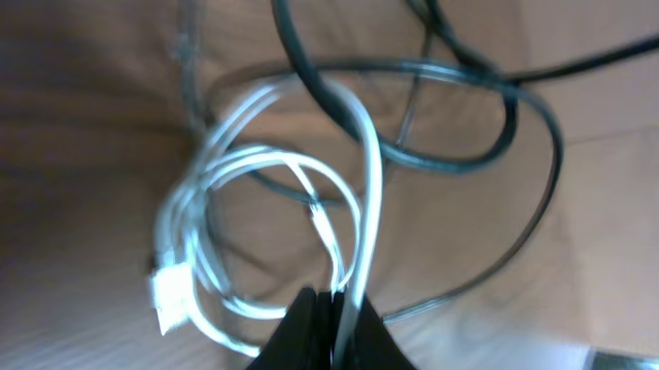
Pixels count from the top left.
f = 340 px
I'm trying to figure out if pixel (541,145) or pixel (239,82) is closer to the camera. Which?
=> pixel (239,82)
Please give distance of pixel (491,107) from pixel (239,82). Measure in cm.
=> 36.9 cm
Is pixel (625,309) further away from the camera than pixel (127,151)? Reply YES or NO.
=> YES
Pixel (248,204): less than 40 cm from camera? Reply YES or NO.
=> YES
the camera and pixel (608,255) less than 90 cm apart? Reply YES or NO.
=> YES
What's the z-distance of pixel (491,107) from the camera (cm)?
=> 44.1 cm
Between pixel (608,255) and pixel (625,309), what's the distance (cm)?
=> 10.7 cm
